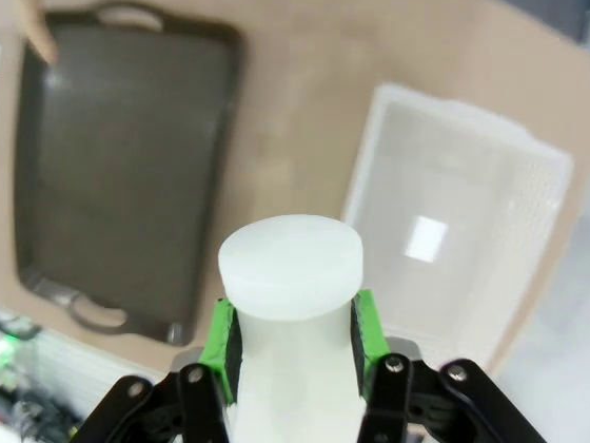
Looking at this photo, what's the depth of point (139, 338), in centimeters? Point (139, 338) appears at a camera distance of 50.6 centimeters.
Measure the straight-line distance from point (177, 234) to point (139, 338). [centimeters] Going straight from point (177, 234) to point (139, 338) covers 18.4 centimeters.
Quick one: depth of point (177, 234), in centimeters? Measured from the camera, point (177, 234) is 44.5 centimeters away.
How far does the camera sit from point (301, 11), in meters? The distance from the camera to point (301, 11) is 0.358 meters.
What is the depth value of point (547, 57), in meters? In camera coordinates, point (547, 57) has a depth of 0.351 meters.
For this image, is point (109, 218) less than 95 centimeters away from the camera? Yes.
